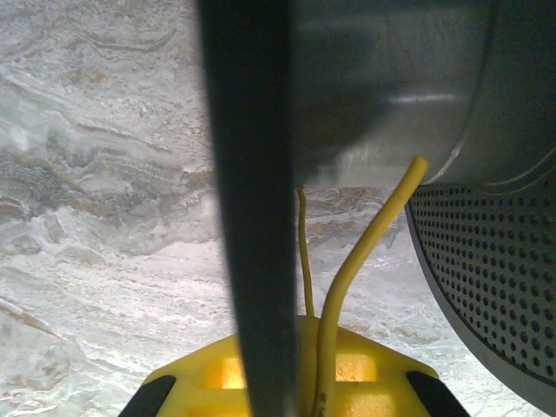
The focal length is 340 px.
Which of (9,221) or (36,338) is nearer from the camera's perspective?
(9,221)

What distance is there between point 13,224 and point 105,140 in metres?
0.095

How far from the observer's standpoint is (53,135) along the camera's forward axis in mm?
212

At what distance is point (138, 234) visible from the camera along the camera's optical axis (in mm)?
233

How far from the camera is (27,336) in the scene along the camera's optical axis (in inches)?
10.44

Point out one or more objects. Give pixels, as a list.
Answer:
- yellow cord [347, 269]

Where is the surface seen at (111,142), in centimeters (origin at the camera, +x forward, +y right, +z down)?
(21.3, -10.7, -4.2)

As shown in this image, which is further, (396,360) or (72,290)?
(72,290)

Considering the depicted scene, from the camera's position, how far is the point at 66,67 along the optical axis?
7.82 inches

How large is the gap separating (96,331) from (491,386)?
316mm

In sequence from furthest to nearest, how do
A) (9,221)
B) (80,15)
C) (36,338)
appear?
(36,338) → (9,221) → (80,15)

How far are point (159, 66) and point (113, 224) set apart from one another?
4.29 inches

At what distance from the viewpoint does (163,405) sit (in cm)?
5.6

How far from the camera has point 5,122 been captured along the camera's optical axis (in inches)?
8.27

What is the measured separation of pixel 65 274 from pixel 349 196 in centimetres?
21.0

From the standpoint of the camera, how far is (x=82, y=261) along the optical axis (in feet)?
0.793

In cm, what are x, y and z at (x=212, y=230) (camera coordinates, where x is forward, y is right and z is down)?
(23.1, -4.7, 1.5)

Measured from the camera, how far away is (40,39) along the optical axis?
194 mm
